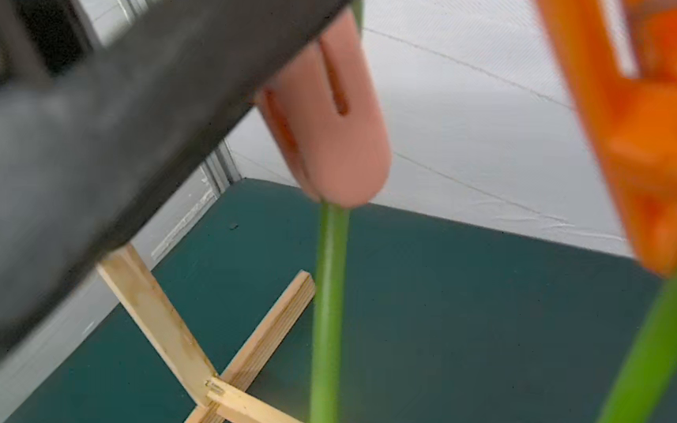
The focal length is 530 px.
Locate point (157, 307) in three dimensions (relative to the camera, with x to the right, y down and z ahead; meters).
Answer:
(-0.119, 0.059, 0.341)

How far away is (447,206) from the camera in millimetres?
555

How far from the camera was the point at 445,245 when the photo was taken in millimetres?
529

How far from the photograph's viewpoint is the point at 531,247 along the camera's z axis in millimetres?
501

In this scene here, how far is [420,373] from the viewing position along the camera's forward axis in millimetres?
422

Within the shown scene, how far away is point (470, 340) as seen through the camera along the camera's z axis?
0.437 metres

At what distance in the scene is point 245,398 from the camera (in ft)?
1.307

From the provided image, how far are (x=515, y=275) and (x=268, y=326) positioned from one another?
22.2 centimetres

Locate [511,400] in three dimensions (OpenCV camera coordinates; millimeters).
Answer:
(125, 129, 388)

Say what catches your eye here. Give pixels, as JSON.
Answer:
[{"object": "tulip stem", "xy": [326, 361]}]

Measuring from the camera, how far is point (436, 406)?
0.398 meters

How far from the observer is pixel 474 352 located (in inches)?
16.84
